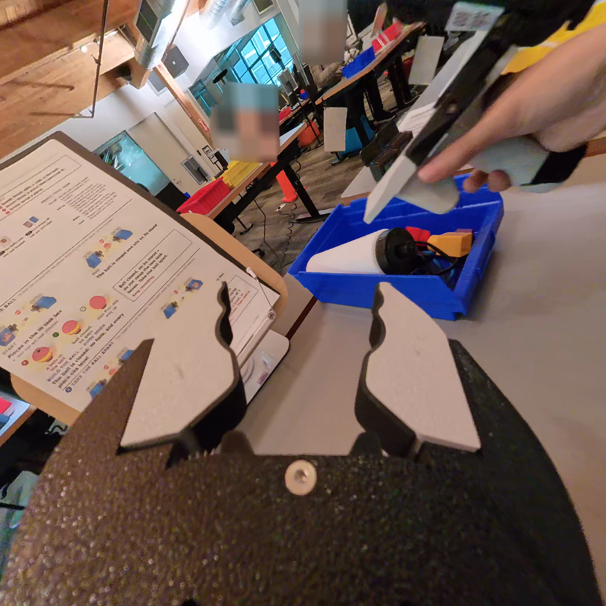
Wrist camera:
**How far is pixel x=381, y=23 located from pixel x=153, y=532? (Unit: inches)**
154.9 inches

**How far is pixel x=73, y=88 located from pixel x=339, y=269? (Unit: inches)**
289.4 inches

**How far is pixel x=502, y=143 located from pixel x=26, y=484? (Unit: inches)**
144.7 inches

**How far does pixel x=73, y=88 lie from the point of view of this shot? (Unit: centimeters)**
478.6 centimeters

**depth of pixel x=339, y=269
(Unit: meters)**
0.431 meters

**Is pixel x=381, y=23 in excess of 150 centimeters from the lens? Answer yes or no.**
yes

